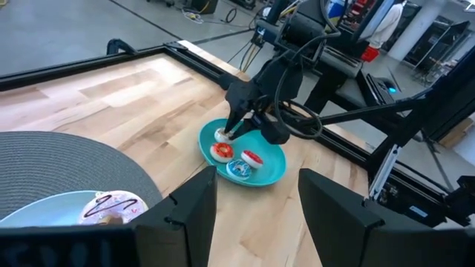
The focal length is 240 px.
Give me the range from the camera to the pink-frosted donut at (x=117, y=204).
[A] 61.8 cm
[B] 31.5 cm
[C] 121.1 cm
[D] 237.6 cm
[B]
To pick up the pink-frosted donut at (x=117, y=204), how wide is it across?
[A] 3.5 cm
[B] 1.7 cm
[A]
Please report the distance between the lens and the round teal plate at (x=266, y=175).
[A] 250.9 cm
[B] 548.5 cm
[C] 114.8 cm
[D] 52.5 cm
[D]
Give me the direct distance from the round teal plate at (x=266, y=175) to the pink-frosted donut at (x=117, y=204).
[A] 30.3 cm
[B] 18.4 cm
[A]
